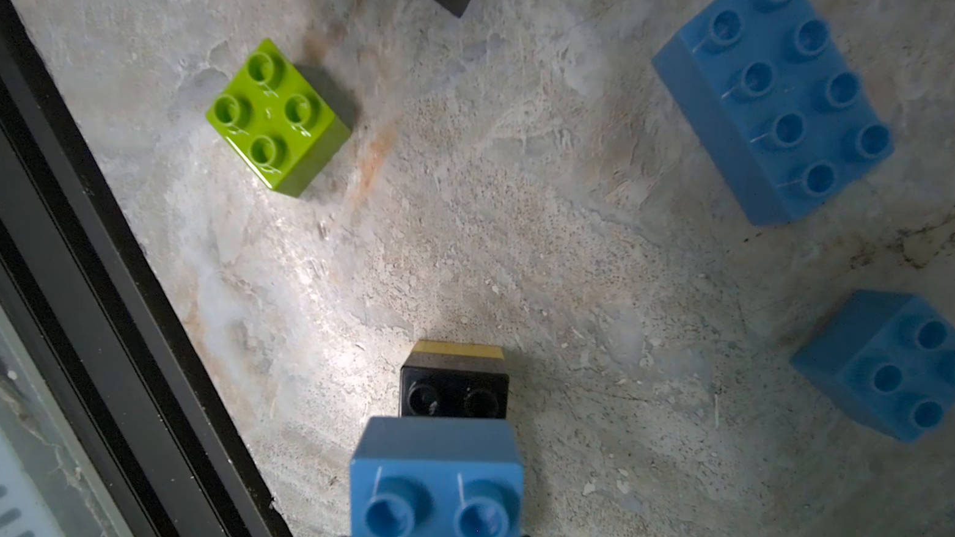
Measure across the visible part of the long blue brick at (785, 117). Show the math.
Actual size ≈ 6.1 cm
Edges: (714, 2), (833, 194)
Size in the image = √((833 - 714)² + (194 - 2)²) = 226 px
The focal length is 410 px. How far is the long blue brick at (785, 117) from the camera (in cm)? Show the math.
Depth = focal length × actual size / size in the image = 410 × 6.1 / 226 = 11.1 cm
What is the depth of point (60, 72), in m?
0.150
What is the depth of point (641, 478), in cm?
15.8
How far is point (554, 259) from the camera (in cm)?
14.7
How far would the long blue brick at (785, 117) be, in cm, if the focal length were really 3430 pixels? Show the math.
Depth = focal length × actual size / size in the image = 3430 × 6.1 / 226 = 92.6 cm
